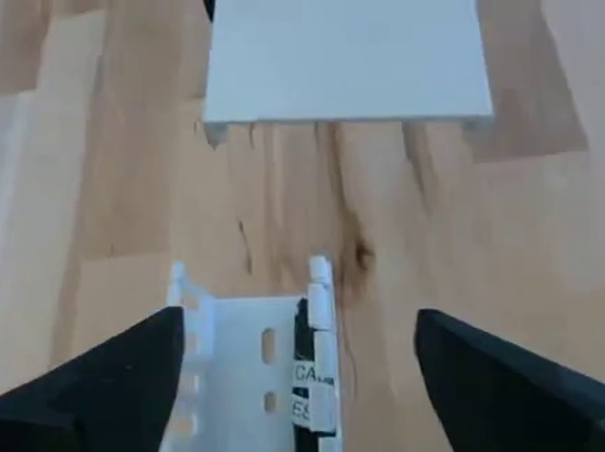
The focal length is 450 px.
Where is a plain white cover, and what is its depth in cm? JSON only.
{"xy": [317, 60], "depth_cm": 7.6}
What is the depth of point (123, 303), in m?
0.190
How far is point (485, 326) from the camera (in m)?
0.155
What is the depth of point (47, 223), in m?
0.214
